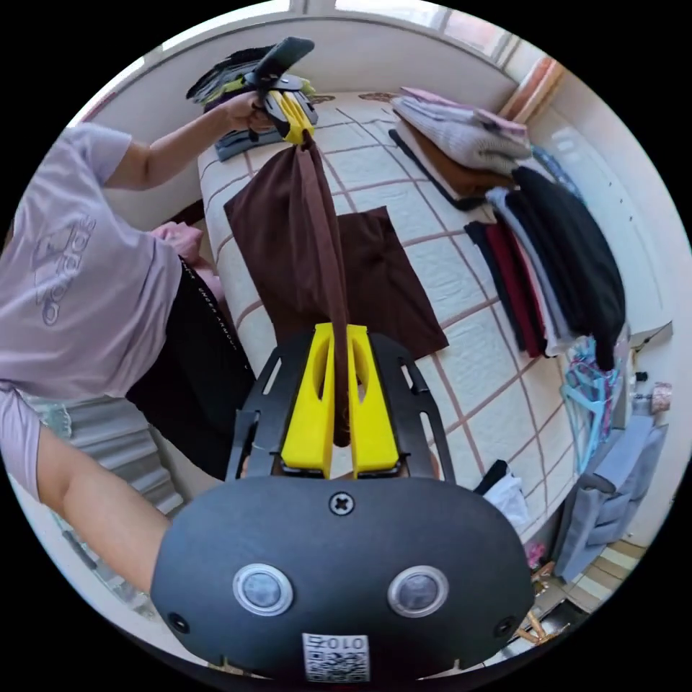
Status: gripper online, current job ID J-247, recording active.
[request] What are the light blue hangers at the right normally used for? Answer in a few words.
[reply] Hanging up clothes
[request] how far is the point at (297, 528) from the white quilted bed at (461, 346) in real life
Give it in mm. Format: JSON
[reply] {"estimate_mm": 524}
[request] Please report the distance between the lens and the white quilted bed at (461, 346). Give it in mm. Format: JSON
[reply] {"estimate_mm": 460}
[request] camera to the point at (494, 221) distance pls
Give it in mm. Format: JSON
[reply] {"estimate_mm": 510}
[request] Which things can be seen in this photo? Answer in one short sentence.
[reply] A person, two grippers with yellow jaws, a brown garment, stacks of folded clothes, a bed and blue hangers are in view.
[request] What distance is the point at (297, 528) from the camera at? Give it in mm. Format: JSON
[reply] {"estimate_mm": 42}
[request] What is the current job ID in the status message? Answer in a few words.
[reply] J-247
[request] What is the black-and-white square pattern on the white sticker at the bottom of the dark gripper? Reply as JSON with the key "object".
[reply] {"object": "QR code"}
